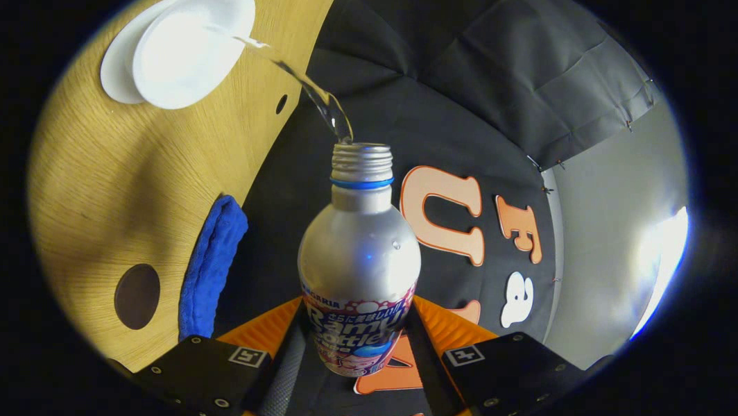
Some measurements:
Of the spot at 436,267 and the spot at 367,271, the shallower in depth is the spot at 367,271.
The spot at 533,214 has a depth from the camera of 31.3 inches.
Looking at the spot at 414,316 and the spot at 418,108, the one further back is the spot at 418,108.
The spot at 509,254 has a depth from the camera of 25.0 inches.
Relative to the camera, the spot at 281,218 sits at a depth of 17.8 inches.
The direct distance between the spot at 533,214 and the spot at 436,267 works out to 25.4 inches.
